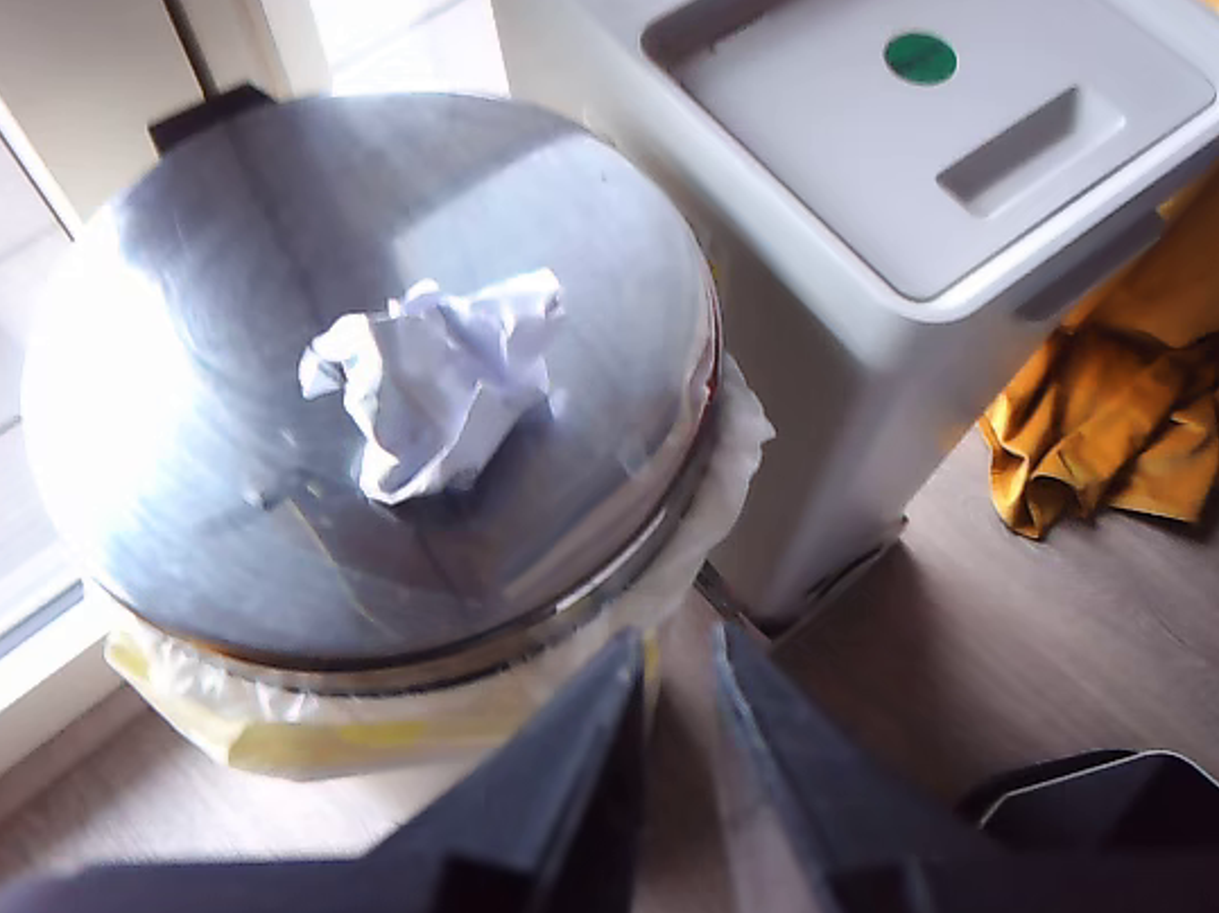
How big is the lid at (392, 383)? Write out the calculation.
Physical span ≈ 28.2 cm
Opposite edges: (26, 383), (709, 383)
Apparent span = 709 - 26 = 683 px
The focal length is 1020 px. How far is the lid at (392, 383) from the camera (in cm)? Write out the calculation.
Distance = focal length · physical span / apparent span = 1020 · 28.2 / 683 = 42.1 cm
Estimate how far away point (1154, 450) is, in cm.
115.5
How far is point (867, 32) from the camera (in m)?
0.528
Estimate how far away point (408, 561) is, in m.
0.387
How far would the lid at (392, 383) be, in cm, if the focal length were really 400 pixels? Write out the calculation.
Distance = focal length · physical span / apparent span = 400 · 28.2 / 683 = 16.5 cm
